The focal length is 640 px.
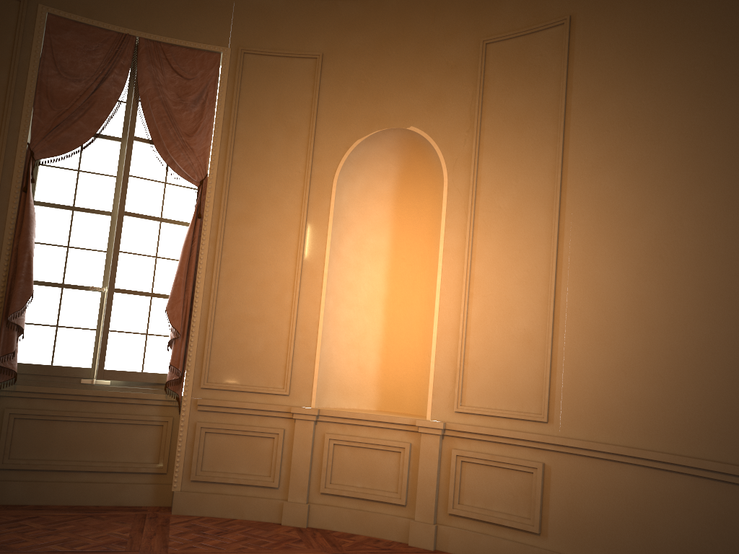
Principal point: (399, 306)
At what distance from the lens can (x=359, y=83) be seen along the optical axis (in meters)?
5.22

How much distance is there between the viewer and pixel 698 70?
371 cm

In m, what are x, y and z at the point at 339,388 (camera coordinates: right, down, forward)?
(-0.49, 0.67, 5.22)

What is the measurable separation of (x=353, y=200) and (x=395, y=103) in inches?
33.4

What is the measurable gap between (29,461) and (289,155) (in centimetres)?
309

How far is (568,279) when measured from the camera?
4222mm

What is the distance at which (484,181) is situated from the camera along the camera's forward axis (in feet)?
15.5

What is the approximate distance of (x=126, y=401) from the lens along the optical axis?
5.09 metres

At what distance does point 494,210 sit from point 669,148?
1.26 meters

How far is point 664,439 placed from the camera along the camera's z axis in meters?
3.60

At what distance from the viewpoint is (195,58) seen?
5.28 m

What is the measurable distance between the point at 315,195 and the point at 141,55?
1.79 m

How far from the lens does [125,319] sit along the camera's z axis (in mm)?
5070

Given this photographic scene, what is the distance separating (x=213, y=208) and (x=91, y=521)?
98.1 inches

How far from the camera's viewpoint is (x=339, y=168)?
16.9 ft

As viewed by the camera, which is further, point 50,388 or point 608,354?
point 50,388

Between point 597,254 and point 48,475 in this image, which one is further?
point 48,475

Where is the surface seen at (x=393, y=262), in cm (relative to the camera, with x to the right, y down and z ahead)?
(-5, -38, 543)

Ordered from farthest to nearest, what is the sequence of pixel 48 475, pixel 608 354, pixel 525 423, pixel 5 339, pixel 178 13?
pixel 178 13
pixel 48 475
pixel 5 339
pixel 525 423
pixel 608 354

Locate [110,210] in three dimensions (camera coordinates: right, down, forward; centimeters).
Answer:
(-234, -78, 517)

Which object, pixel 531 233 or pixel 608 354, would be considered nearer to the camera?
pixel 608 354

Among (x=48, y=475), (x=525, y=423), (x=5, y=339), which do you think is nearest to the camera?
(x=525, y=423)

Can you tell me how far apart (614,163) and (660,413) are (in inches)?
62.8
